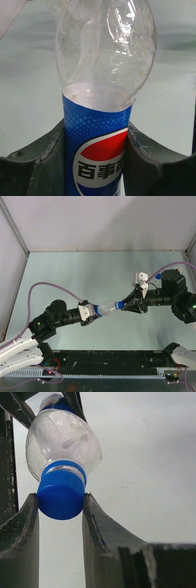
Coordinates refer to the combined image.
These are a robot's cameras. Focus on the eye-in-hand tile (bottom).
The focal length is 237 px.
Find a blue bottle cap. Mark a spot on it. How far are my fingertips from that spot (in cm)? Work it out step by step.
Where the fingertips would meet: pixel (62, 498), depth ≈ 14.9 cm
Blue bottle cap: pixel (61, 493), depth ≈ 13.5 cm
Ahead = object depth − fingertip depth = 13.5 − 14.9 = -1.4 cm
Right of the fingertips ≈ 0.0 cm
Down from the fingertips ≈ -0.4 cm
Total distance = √(ahead² + right² + down²) = √((-1.4)² + 0.0² + (-0.4)²) = 1.5 cm
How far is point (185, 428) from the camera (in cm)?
54.2
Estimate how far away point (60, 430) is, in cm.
18.5
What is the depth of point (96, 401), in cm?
57.9
